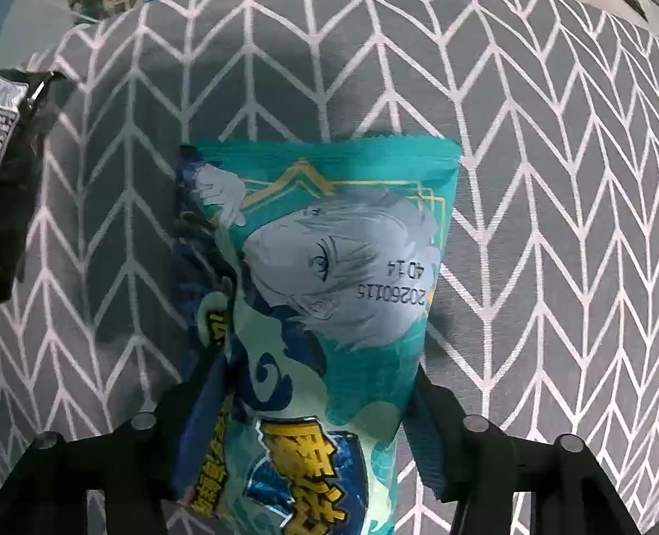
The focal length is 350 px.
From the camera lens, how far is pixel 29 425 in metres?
0.091

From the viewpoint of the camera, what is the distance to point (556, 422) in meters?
0.093

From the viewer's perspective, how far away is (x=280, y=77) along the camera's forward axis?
9.1cm

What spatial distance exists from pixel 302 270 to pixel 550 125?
9.4 cm

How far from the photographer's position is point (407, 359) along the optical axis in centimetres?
8.6

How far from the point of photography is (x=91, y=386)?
9.1 cm

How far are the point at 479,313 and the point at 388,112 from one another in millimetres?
63

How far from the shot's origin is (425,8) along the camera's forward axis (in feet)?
0.298

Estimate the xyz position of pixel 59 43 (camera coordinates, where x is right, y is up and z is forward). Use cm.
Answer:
(-10.9, 9.4, 8.8)

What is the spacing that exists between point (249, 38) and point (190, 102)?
2.8 cm

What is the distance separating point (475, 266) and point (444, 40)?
0.073 metres

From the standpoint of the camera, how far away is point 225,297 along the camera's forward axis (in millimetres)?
90

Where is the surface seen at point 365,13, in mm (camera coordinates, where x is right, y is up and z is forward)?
(13, 82, 91)

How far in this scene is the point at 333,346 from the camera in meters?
0.082

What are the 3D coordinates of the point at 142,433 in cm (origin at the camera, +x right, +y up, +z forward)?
(-4.2, -3.8, 6.4)

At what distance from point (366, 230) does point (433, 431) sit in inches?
2.06

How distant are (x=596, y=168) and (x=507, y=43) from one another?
5.3cm

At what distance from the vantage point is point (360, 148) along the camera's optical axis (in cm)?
9.1
